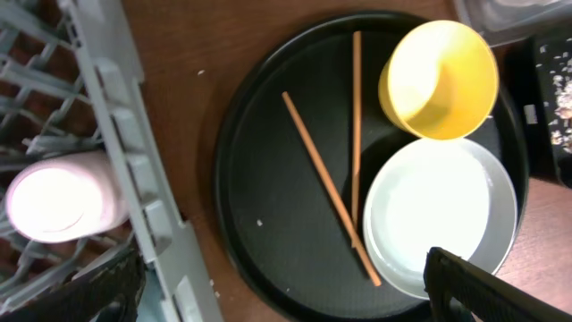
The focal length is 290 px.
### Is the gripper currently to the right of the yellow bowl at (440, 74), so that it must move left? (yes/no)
no

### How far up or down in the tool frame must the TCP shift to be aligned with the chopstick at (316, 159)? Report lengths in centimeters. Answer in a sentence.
The up/down offset of the chopstick at (316, 159) from the tool axis, in gripper coordinates, is 6.6 cm down.

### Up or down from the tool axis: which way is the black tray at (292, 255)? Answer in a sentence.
To aim directly at the black tray at (292, 255), the end effector must shift, in its own frame, down.

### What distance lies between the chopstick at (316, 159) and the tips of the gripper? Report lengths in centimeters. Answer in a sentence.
From the fingertips, the distance to the chopstick at (316, 159) comes to 22.9 cm.

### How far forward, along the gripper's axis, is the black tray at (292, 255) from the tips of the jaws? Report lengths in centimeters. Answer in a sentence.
The forward distance from the fingertips along the approach axis to the black tray at (292, 255) is 17.5 cm.

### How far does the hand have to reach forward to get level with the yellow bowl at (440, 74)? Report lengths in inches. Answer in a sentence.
The yellow bowl at (440, 74) lies ahead of the gripper tips, along the gripper axis, by 10.8 in.

